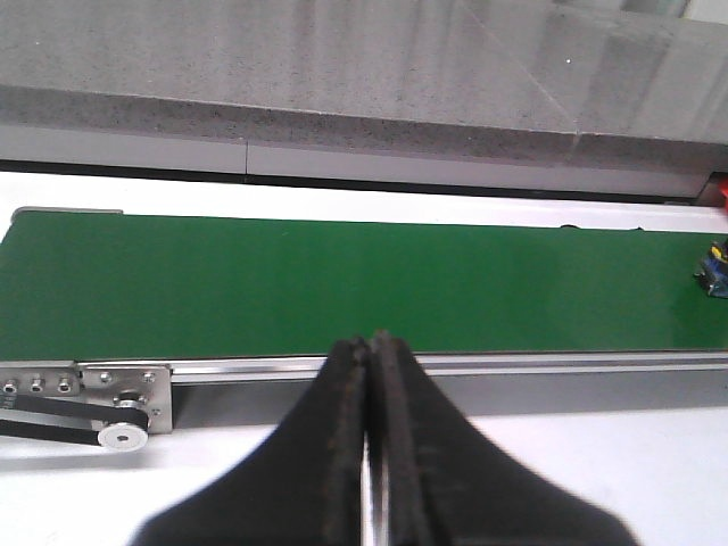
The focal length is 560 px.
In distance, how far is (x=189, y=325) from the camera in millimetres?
365

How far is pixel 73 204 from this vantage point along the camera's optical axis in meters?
0.56

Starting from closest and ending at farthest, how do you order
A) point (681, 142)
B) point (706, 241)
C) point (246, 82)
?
point (706, 241)
point (246, 82)
point (681, 142)

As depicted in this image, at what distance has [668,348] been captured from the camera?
1.345ft

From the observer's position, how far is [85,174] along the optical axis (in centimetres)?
60.5

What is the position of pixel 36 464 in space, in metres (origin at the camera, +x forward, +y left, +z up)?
(0.350, 0.204, -0.135)

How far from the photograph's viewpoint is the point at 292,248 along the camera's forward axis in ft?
1.46

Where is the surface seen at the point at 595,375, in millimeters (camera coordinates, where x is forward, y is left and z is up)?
(477, -196, -109)

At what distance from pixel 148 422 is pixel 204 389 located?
0.06m

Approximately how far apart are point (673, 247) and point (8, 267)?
21.47 inches

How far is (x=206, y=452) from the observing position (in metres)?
0.37

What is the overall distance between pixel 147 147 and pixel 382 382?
56.3cm

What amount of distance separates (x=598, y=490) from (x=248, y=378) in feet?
0.83

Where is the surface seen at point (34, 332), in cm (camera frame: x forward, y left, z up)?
(34.3, 20.1, -5.2)

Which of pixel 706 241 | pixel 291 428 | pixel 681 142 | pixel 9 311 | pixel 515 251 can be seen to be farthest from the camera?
pixel 681 142

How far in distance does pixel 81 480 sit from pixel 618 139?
24.33 inches

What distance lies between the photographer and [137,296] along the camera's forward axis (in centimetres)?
37.9

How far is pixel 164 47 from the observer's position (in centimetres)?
66.1

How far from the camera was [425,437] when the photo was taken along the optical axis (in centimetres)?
7.6

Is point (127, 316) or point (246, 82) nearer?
point (127, 316)

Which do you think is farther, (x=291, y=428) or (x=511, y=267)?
(x=511, y=267)

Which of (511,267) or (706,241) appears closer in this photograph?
(511,267)

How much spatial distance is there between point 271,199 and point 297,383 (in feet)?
0.82
